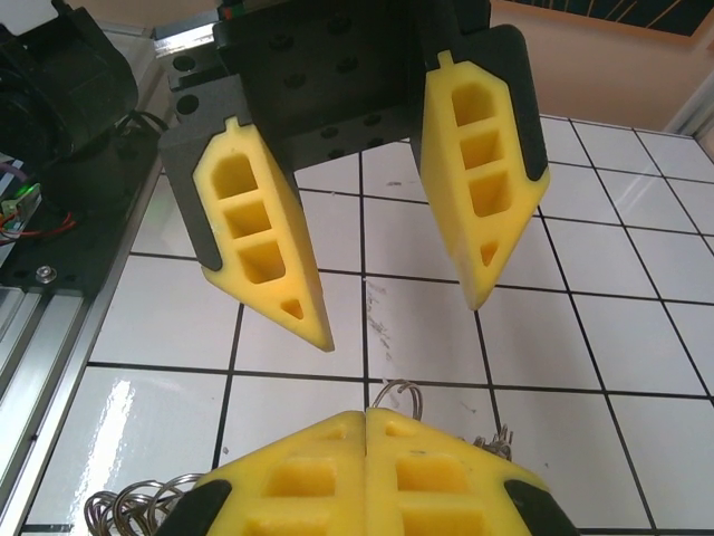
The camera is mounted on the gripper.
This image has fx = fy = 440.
* **the tile at (x=170, y=318) span across:** 3.7 in
* **range to the tile at (x=170, y=318):** 13.2 in
